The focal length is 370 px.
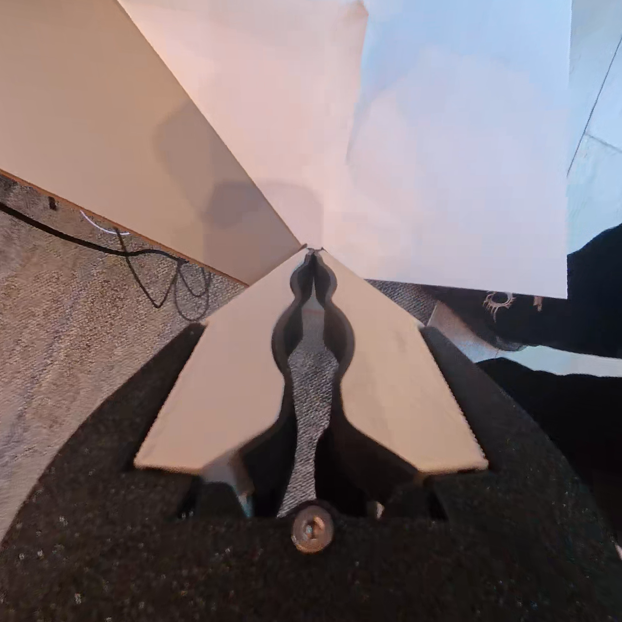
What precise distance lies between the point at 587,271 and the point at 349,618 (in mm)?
508

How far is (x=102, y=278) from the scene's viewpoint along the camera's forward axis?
836 millimetres

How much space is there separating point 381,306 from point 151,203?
0.106 meters

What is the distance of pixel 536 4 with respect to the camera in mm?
155

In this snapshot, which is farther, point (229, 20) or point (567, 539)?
point (229, 20)

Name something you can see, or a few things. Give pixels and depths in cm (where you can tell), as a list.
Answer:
- white paper sheet (449,96): 15.2 cm
- black cable (23,219)
- tabletop (47,86): 15.0 cm

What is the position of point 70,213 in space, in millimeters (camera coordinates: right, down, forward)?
(-548, -227, 845)

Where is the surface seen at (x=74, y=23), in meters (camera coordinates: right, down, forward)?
(-0.099, -0.121, 0.152)

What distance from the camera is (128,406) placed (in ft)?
0.250

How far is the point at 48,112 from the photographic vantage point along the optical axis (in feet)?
0.492

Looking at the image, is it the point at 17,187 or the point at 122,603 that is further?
the point at 17,187

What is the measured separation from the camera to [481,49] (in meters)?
0.153

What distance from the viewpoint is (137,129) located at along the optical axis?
0.493ft

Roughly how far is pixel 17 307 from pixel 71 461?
0.976m

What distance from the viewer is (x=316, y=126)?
0.495 ft

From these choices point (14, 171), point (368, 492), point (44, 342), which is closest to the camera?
point (368, 492)

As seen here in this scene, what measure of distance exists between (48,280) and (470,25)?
0.947 meters

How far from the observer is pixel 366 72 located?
152 mm
